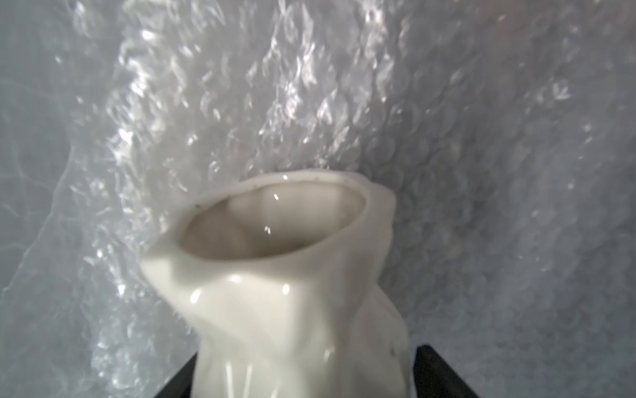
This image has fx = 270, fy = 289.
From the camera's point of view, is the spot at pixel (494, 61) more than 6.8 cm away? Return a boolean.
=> True
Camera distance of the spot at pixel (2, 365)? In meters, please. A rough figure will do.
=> Around 0.10 m.
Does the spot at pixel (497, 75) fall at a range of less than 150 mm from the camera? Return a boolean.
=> True
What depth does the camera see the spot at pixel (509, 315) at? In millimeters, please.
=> That's 123 mm.
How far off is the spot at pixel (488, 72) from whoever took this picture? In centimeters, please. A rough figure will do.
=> The camera is 9 cm from the spot at pixel (488, 72).
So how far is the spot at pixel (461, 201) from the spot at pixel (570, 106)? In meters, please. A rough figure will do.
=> 0.04 m
